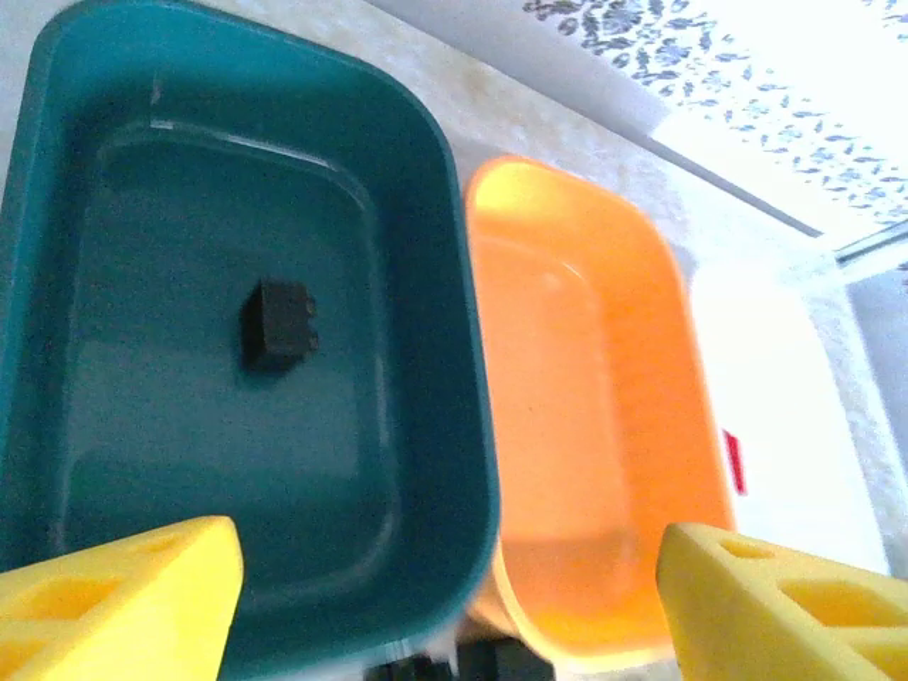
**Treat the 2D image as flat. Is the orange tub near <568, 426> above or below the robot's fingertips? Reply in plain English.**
In the 2D image, the orange tub near <568, 426> is above the robot's fingertips.

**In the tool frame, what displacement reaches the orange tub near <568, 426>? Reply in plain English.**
In the end effector's own frame, reaching the orange tub near <568, 426> takes a move of 2.9 inches to the right, 4.8 inches down and 8.5 inches forward.

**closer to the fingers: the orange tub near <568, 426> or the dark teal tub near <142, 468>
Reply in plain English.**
If you compare the orange tub near <568, 426> and the dark teal tub near <142, 468>, the one nearest the gripper jaws is the dark teal tub.

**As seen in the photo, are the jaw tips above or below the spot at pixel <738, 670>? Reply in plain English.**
The jaw tips appear above the spot at pixel <738, 670> in the photo.

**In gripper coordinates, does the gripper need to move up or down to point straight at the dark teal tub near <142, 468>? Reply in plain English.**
In the gripper's frame, the vertical direction toward the dark teal tub near <142, 468> is down.

